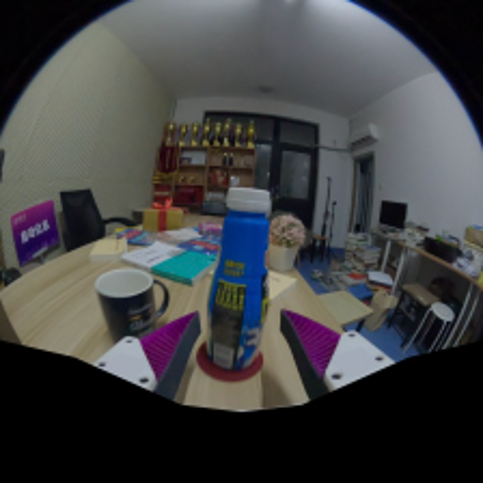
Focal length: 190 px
1. If this image were projected onto a thin translucent screen, which side of the black mug would the monitor seem to be on, left or right, to someone standing behind the screen?
left
2. Shove the monitor toward the blue bottle near (x=240, y=277): does it go left or right in this picture?
left
3. With two side-by-side cameras at this spot, which would have the bigger pixel offset between views: the monitor or the blue bottle near (x=240, y=277)?
the blue bottle
4. In a camera coordinate system whose z axis points into the scene, would the blue bottle near (x=240, y=277) sit at a higher z than the monitor?
no
5. Between the blue bottle near (x=240, y=277) and the black mug, which has the smaller pixel column number, counting from the image's left edge: the black mug or the blue bottle near (x=240, y=277)?
the black mug
6. If the picture loses rows of pixels from its top, does the monitor outlast the black mug?
no
